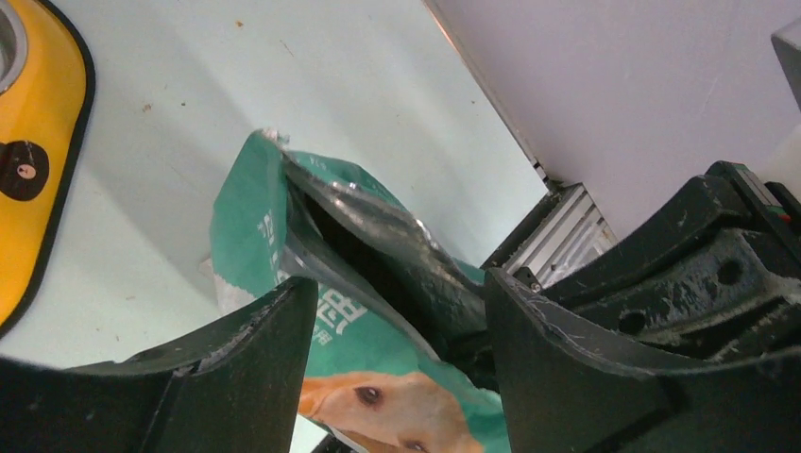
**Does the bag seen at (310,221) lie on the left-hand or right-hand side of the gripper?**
left

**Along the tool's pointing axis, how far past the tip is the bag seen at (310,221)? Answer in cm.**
2.3

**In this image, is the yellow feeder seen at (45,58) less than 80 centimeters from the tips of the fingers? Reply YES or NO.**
YES

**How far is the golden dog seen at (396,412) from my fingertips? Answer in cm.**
8.8

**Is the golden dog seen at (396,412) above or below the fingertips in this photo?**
below

